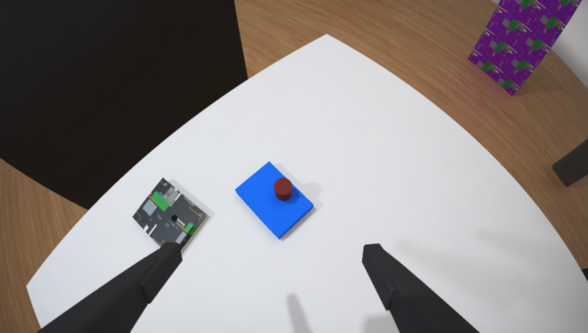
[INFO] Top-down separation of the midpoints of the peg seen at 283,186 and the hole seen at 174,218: 13 cm
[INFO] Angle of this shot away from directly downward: 26°
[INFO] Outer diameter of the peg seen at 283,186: 2 cm
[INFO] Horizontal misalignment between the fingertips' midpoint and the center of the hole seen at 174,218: 13 cm
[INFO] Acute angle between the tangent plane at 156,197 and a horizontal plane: 0°
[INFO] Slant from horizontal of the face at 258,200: 0°
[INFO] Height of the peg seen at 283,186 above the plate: 2 cm
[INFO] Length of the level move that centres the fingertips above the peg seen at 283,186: 8 cm
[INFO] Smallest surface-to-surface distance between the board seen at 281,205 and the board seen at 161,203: 4 cm
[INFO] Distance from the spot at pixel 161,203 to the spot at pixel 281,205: 14 cm
